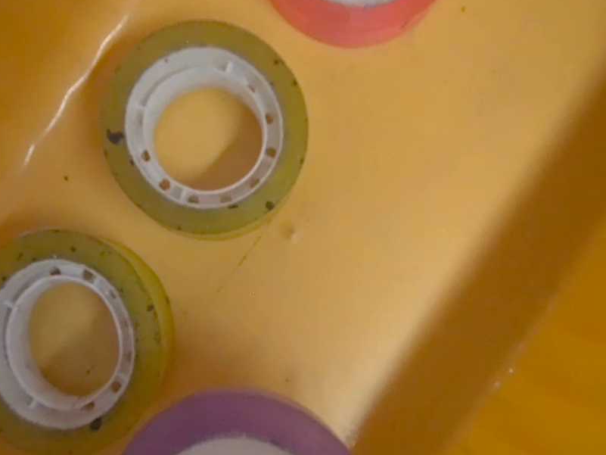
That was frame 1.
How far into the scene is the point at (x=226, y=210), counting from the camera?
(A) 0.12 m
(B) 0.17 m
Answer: (A) 0.12 m
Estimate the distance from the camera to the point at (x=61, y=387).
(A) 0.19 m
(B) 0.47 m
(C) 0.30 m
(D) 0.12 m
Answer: (D) 0.12 m
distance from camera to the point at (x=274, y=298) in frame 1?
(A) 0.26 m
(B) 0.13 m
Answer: (B) 0.13 m
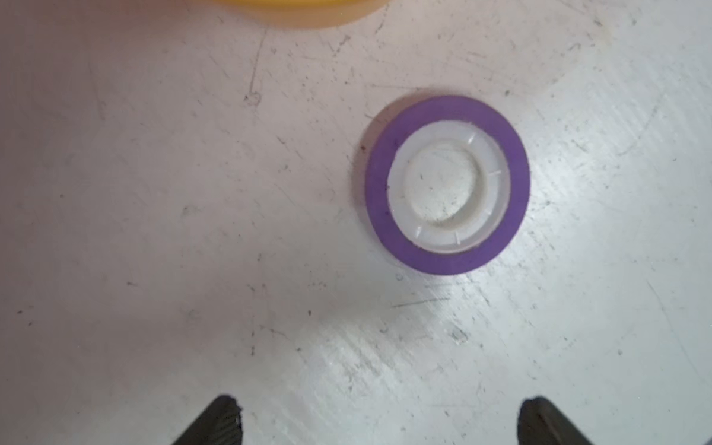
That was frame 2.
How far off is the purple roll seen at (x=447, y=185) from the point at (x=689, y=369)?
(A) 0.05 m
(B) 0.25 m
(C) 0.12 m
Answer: (C) 0.12 m
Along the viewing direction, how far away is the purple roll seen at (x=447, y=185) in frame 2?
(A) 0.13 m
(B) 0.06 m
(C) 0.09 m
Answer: (A) 0.13 m
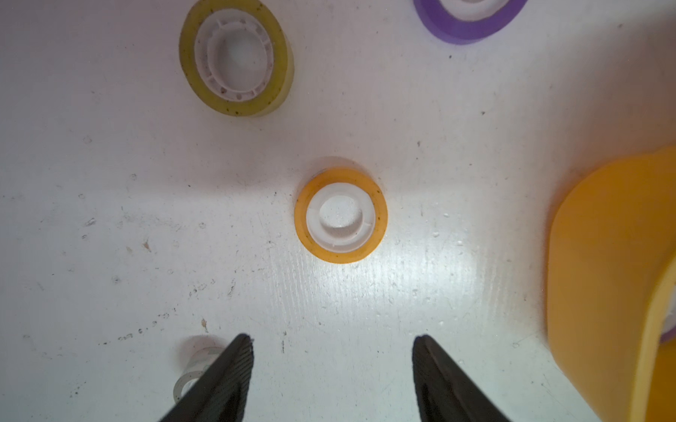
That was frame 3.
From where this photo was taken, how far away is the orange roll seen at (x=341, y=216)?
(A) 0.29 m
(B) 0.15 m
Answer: (B) 0.15 m
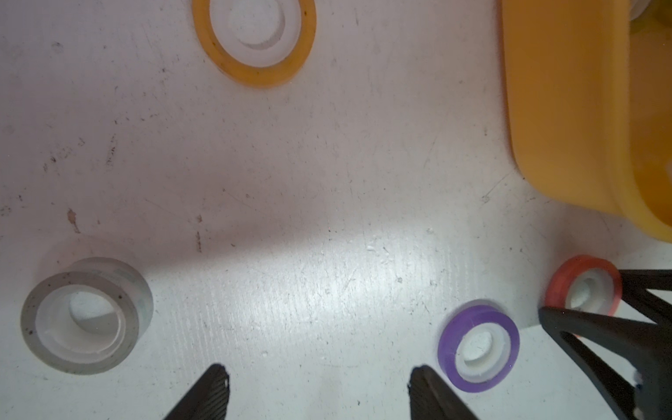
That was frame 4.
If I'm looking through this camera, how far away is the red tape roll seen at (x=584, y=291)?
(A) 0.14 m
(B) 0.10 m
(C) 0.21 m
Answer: (C) 0.21 m
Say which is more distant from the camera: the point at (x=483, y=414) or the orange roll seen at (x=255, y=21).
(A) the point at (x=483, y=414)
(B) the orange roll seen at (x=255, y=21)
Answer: (A) the point at (x=483, y=414)
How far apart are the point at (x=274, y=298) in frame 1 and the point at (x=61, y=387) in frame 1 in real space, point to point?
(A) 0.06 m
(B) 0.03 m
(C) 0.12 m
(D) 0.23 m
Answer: (A) 0.06 m
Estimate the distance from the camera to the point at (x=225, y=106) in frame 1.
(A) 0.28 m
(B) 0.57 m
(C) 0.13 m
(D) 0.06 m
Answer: (C) 0.13 m
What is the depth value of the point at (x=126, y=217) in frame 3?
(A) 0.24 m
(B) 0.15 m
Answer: (B) 0.15 m
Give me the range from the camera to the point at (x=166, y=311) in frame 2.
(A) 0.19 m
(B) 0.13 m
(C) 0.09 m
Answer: (B) 0.13 m
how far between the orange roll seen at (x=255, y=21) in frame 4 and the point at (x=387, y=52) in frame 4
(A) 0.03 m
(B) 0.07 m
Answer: (B) 0.07 m
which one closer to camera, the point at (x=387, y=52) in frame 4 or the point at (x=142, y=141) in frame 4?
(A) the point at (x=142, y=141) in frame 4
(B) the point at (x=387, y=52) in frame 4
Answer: (A) the point at (x=142, y=141) in frame 4
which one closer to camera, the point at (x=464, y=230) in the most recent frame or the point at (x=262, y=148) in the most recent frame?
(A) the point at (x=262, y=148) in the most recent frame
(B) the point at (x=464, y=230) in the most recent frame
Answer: (A) the point at (x=262, y=148) in the most recent frame
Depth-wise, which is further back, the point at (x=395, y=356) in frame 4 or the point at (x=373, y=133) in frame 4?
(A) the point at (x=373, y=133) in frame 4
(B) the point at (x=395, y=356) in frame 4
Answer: (B) the point at (x=395, y=356) in frame 4
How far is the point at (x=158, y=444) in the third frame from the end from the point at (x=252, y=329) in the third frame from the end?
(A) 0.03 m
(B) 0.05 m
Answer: (B) 0.05 m
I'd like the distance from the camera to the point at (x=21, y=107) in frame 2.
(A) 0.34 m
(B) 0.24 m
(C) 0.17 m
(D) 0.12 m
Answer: (D) 0.12 m
